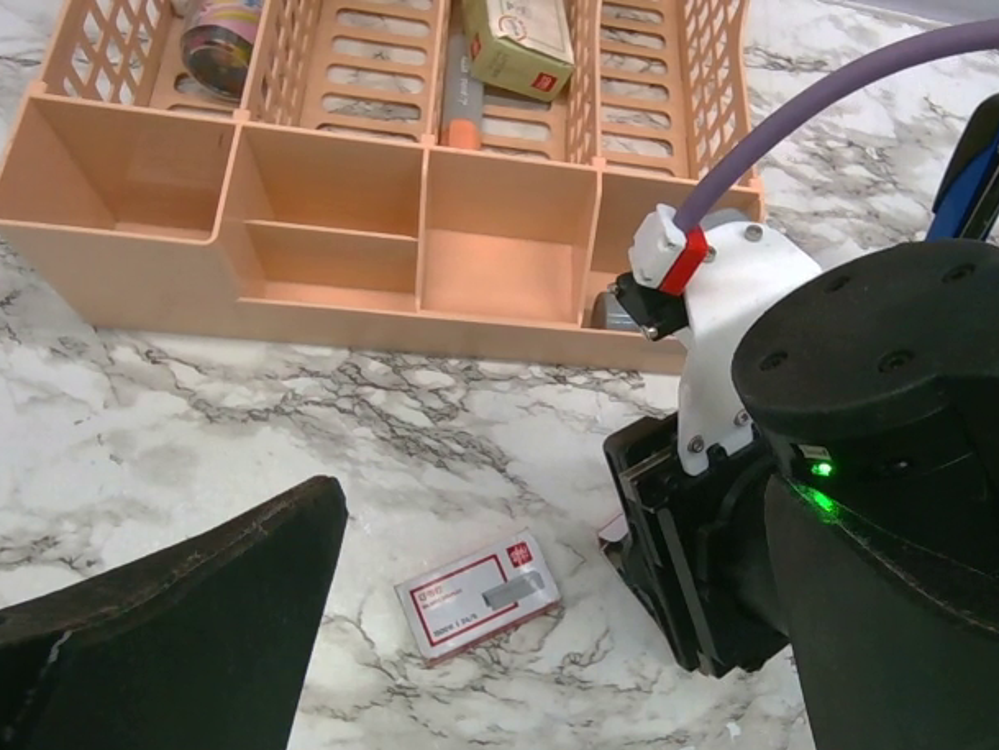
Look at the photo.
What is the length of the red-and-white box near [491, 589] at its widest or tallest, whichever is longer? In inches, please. I'd say 2.6 in.
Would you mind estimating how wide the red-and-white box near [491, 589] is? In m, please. The red-and-white box near [491, 589]: about 0.037 m.
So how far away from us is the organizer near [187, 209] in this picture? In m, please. I'd estimate 0.360 m.
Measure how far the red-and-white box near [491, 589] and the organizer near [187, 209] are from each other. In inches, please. Around 9.7 in, point to point.
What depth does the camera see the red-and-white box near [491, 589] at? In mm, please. Roughly 327 mm.
